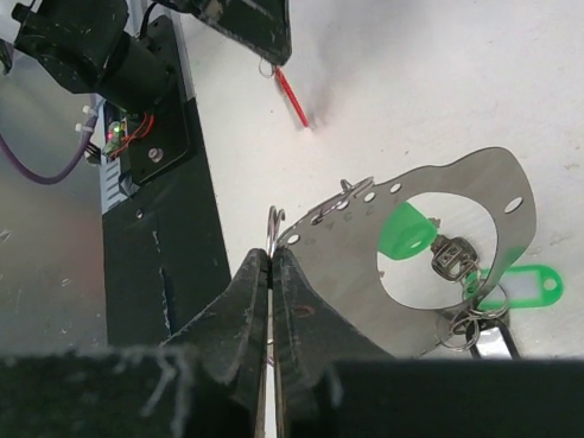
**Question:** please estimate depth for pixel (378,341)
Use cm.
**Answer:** 30.1 cm

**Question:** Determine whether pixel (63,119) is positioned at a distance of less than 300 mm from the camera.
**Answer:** no

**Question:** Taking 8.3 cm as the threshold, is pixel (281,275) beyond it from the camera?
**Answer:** yes

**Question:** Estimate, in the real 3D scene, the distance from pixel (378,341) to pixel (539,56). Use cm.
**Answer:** 19.9 cm

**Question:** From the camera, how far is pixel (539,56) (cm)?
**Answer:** 31.4 cm

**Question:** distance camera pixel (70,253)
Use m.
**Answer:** 0.483 m

